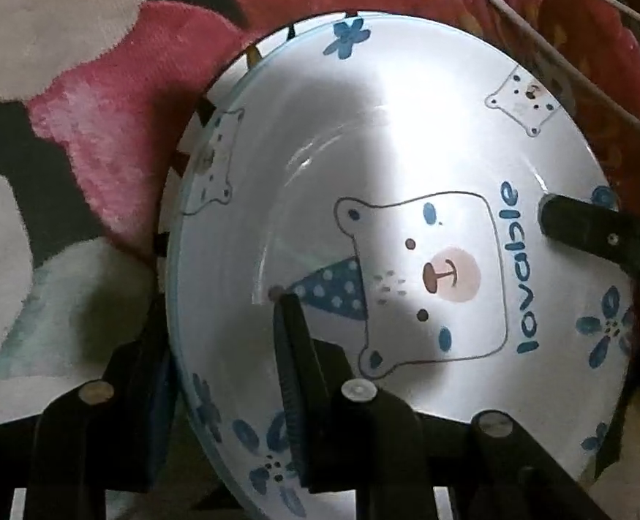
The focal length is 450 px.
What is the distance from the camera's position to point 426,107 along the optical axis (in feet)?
0.528

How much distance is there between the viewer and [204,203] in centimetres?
10.8

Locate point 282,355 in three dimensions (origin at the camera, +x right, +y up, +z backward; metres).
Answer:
(-0.008, -0.022, -0.104)

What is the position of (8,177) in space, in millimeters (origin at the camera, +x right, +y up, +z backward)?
(-113, 28, -134)

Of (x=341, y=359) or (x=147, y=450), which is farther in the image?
(x=341, y=359)

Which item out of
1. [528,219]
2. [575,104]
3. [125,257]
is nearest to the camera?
[125,257]

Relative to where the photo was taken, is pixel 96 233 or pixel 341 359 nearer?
pixel 341 359

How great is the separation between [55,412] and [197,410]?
34 millimetres

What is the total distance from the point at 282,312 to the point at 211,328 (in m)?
0.019

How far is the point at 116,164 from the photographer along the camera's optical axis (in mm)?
151

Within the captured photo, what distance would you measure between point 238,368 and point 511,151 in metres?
0.137

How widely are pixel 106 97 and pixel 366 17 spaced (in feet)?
0.334

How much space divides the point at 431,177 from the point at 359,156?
3.1 cm

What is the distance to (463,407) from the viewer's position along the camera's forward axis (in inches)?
6.18

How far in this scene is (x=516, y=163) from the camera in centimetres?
17.6

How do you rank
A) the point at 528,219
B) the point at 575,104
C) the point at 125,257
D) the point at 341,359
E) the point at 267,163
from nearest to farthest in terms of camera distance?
1. the point at 341,359
2. the point at 267,163
3. the point at 125,257
4. the point at 528,219
5. the point at 575,104

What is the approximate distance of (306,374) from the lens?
91mm

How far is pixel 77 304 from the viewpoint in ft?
0.469

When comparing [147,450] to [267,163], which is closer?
[147,450]

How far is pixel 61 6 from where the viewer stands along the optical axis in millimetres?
143

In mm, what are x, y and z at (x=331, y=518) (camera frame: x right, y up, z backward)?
(7, -74, -115)

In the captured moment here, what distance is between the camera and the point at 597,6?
0.308 metres

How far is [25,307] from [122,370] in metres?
0.079
